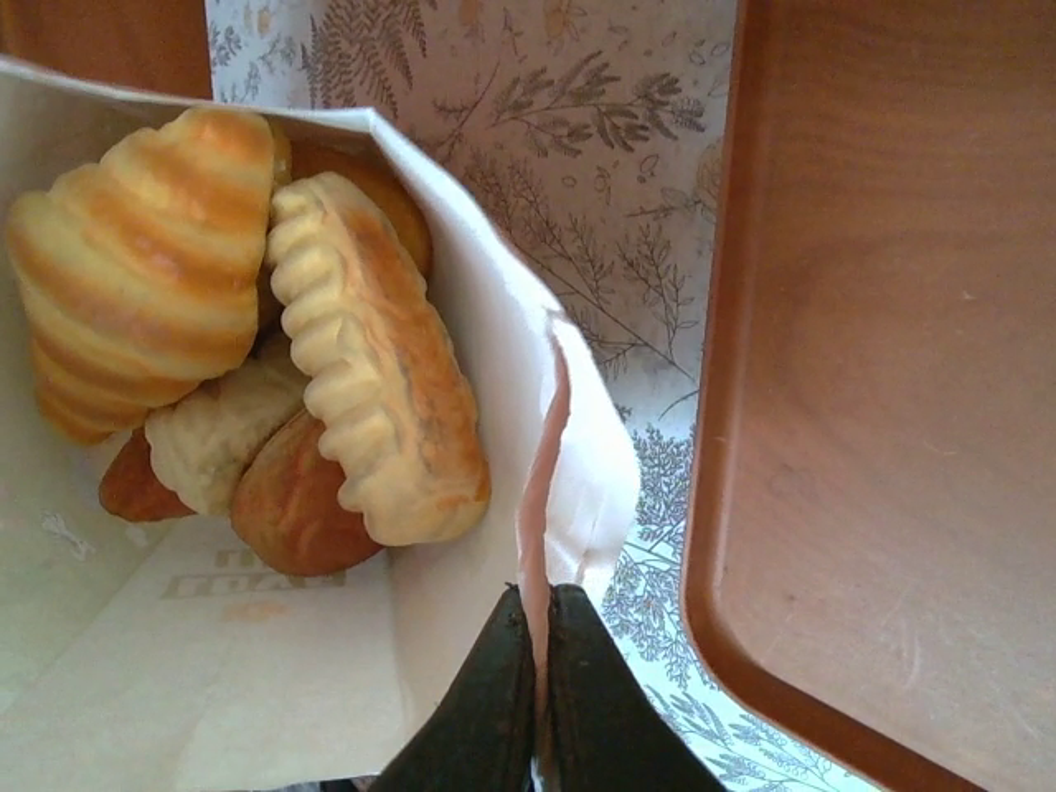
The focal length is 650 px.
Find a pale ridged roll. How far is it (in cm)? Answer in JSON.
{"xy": [390, 395], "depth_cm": 16.3}
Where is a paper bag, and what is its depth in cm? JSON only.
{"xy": [167, 664], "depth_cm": 19.2}
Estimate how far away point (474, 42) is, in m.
0.29
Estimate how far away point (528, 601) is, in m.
0.08
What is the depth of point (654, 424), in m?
0.25
